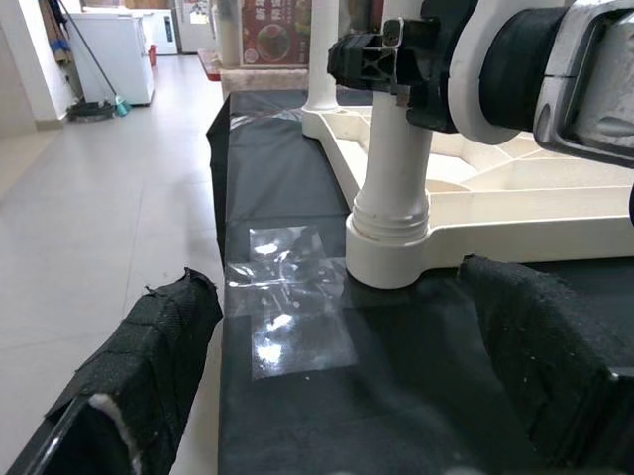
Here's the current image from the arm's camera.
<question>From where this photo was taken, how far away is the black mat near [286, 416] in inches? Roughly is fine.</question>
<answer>7</answer>
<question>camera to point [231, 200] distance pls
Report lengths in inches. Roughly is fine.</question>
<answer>15</answer>
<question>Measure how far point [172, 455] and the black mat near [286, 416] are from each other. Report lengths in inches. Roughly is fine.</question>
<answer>5</answer>
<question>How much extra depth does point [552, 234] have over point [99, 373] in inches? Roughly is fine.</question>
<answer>9</answer>
